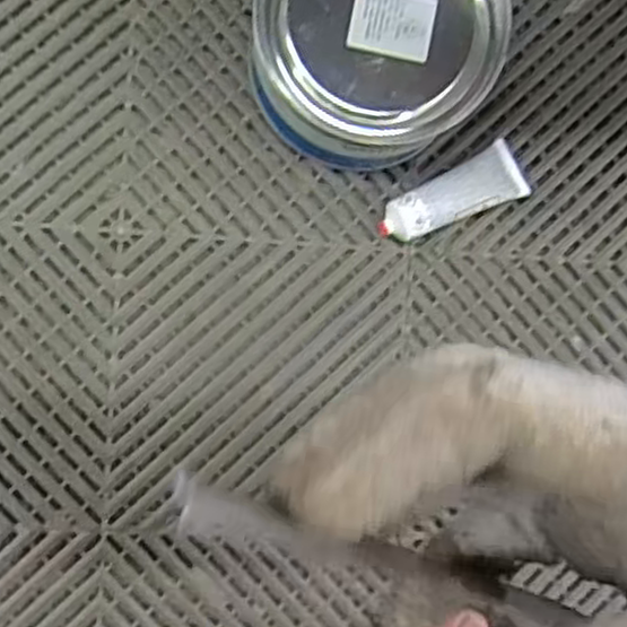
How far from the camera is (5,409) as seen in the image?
553 millimetres

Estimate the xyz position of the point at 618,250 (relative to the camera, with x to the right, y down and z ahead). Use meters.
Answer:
(0.216, -0.045, 0.606)

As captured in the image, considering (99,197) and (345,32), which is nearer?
(345,32)

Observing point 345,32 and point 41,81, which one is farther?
point 41,81

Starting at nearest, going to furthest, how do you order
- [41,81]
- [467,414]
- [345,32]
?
[467,414]
[345,32]
[41,81]

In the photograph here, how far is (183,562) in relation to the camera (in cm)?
56.7

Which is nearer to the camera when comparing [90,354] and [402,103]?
[402,103]

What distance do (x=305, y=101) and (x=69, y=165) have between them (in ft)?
0.543

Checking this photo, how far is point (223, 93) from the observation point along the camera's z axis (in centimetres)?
58.0

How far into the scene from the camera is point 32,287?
561 mm

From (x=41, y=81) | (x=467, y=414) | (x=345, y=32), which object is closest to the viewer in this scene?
(x=467, y=414)

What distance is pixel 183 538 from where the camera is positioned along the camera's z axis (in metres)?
0.568

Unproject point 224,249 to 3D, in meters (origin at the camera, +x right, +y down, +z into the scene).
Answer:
(-0.060, -0.043, 0.578)

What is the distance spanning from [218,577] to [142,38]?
36.4 centimetres

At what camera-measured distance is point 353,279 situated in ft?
1.946

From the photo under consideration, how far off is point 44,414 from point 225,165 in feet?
0.670

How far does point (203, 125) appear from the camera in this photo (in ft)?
1.898

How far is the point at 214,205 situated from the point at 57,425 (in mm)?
180

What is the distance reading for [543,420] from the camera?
181 mm

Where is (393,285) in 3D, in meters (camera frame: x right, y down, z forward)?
(0.056, -0.020, 0.595)

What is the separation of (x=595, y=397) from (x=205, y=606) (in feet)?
1.457

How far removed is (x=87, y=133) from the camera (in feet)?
1.857

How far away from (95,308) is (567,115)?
0.353m
